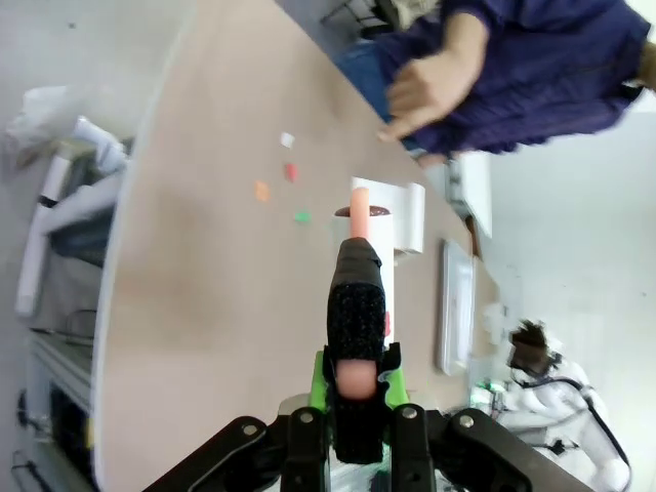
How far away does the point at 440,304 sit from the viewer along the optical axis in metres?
0.916

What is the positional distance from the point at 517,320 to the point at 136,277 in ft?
12.539

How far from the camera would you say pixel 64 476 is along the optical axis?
54.3 cm

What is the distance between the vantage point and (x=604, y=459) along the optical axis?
0.733 meters

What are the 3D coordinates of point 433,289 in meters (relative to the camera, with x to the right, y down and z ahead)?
(0.254, 0.093, 0.872)

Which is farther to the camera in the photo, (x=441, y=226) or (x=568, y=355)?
(x=568, y=355)

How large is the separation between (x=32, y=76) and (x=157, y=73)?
1.544 feet

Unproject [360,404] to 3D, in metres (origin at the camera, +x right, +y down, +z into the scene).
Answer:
(0.011, 0.051, 0.116)

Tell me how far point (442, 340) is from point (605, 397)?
320.9 centimetres

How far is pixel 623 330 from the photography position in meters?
2.720

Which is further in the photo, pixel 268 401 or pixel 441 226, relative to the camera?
pixel 441 226

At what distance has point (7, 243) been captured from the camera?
28.26 inches

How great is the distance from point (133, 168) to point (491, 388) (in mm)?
2577

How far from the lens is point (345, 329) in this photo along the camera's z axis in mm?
114

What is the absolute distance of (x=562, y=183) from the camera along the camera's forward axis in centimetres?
309.7

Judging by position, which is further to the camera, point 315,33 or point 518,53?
point 315,33

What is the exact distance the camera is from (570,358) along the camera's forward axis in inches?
117.46
